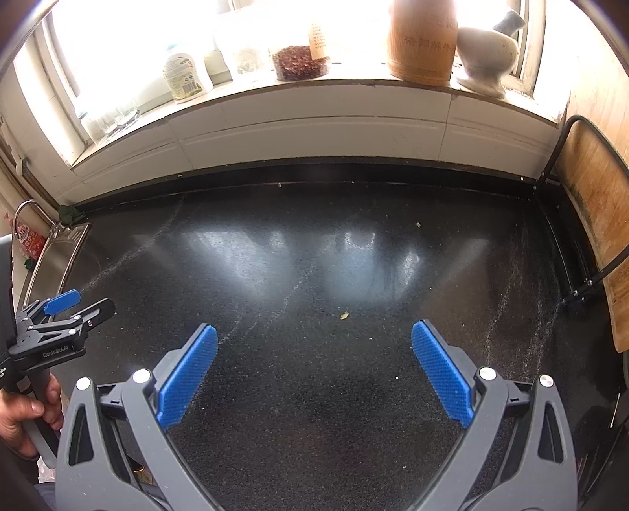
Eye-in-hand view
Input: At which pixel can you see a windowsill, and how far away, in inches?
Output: (357, 72), 10in
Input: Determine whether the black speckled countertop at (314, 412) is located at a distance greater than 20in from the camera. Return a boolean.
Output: False
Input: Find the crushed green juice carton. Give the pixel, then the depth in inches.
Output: I can't find the crushed green juice carton in this picture.
